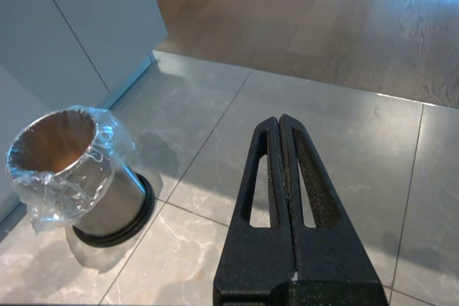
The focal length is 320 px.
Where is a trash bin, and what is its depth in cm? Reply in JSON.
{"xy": [77, 184], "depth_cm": 60.6}
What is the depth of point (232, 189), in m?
0.851
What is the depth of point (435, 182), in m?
0.798
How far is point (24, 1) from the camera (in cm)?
72.5
